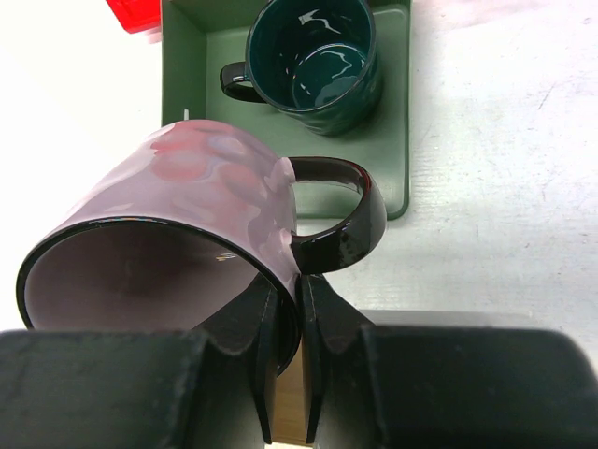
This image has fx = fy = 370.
camera depth of the point at <137, 90> = 38 cm
which farther the point at <97, 119> vs the point at <501, 280> = the point at <97, 119>
camera-to-point at <575, 282> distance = 26 cm
lens-to-point at <368, 341> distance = 3 cm
the point at <505, 156> z-depth = 28 cm
the point at <483, 288> depth value = 28 cm
Euclidean distance the point at <368, 341> to the point at <501, 280> = 29 cm
